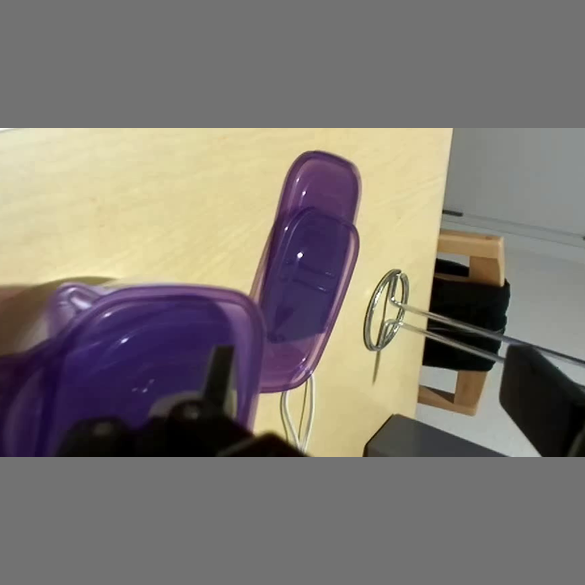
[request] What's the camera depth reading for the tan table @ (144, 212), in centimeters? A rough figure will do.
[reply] approximately 37 centimeters
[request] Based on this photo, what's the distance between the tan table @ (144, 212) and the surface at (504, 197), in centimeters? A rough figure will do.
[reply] approximately 218 centimeters
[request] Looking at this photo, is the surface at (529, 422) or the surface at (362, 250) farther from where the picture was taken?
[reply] the surface at (362, 250)
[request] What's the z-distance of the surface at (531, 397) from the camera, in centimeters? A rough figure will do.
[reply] approximately 14 centimeters
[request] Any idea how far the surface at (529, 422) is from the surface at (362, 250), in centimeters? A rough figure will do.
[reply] approximately 55 centimeters
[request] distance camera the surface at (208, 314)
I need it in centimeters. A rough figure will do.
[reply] approximately 30 centimeters
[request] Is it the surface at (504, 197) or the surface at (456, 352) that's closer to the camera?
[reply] the surface at (456, 352)
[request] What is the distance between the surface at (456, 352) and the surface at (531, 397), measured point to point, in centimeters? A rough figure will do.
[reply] approximately 99 centimeters
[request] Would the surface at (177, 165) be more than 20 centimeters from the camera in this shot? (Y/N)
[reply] Y
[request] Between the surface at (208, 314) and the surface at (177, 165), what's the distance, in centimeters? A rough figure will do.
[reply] approximately 14 centimeters
